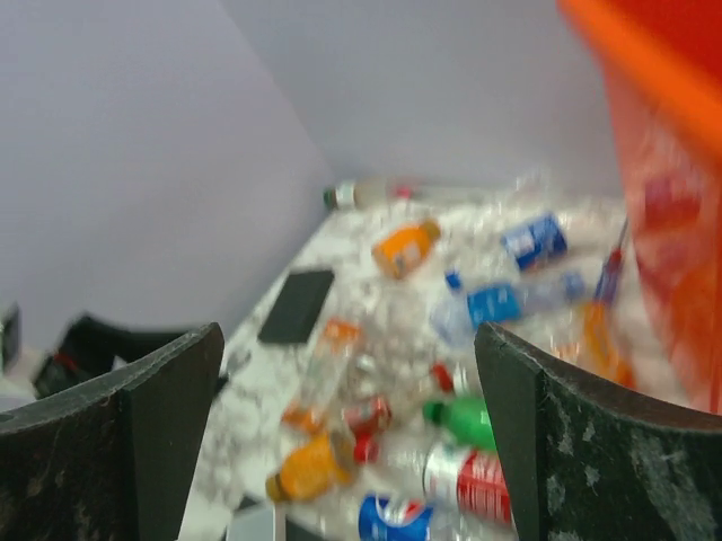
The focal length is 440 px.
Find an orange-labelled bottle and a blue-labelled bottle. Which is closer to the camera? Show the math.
Orange-labelled bottle: at (402, 253), depth ≈ 71.8 cm
Blue-labelled bottle: at (500, 301), depth ≈ 56.3 cm
Depths: 56.3 < 71.8
Closer to the camera: blue-labelled bottle
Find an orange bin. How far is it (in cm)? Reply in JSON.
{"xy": [658, 47], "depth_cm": 20.5}
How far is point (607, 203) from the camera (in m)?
0.637
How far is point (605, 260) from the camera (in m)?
0.579
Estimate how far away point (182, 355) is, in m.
0.116
